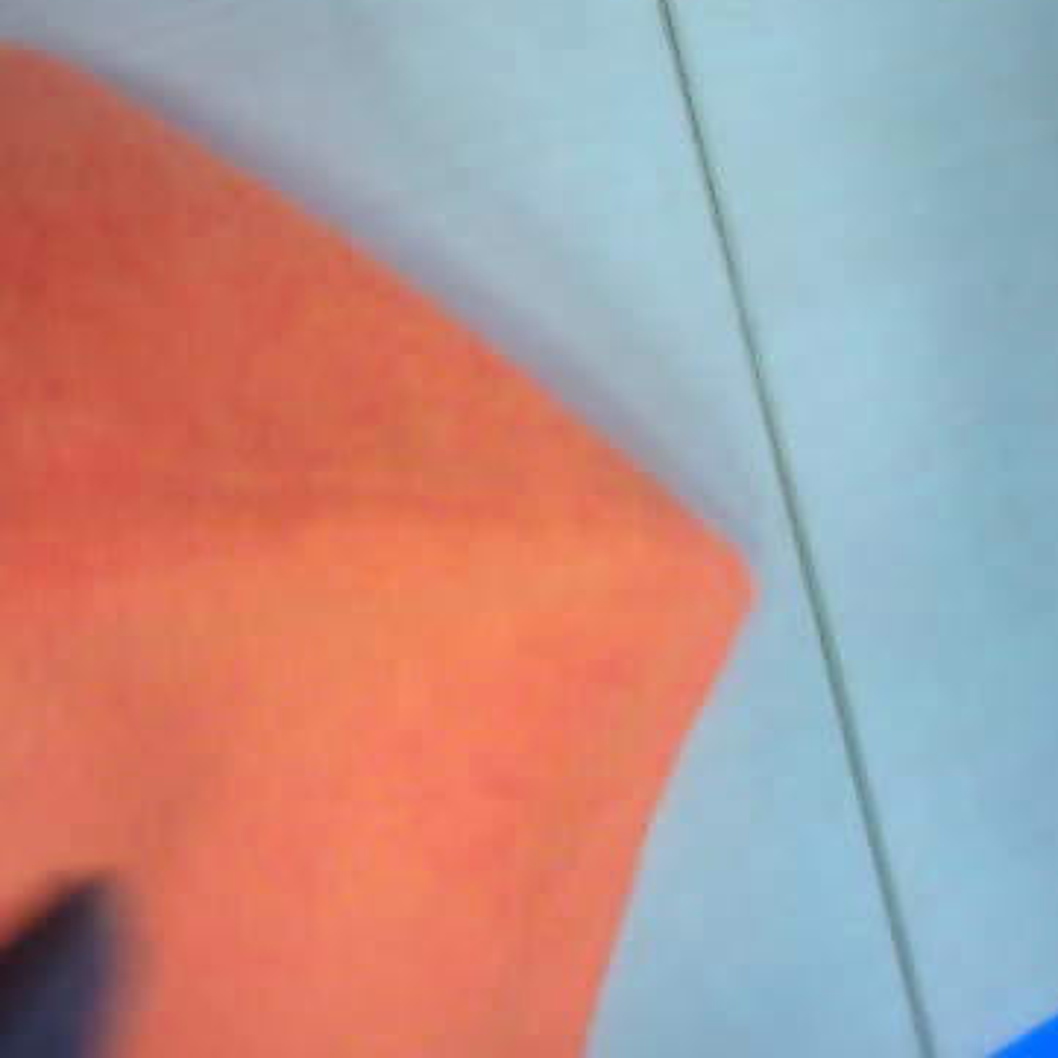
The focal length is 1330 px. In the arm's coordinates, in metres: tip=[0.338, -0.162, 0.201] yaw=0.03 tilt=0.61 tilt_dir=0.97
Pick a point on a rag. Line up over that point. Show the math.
Rag: at (209, 622)
Where the gripper would land: (340, 540)
Gap right in the picture ~ -0.021 m
Gap up in the picture ~ -0.014 m
Picture right, in the arm's axes = (cos(yaw), sin(yaw)) = (cos(0.03), sin(0.03)) = (1.000, 0.030)
Picture up, in the arm's axes = (-sin(yaw), cos(yaw)) = (-0.030, 1.000)
Move = gap right * picture right + gap up * picture up = -0.021 * (1.000, 0.030) + (-0.014) * (-0.030, 1.000) = (-0.021, -0.015) m
New position = tip + move = (0.338, -0.162) + (-0.021, -0.015) = (0.317, -0.177) m
Distance to move = sqrt((-0.021)**2 + (-0.015)**2) = 0.026 m
Lined up to begin with (within 0.02 m)? 0.026 >= 0.02, so no
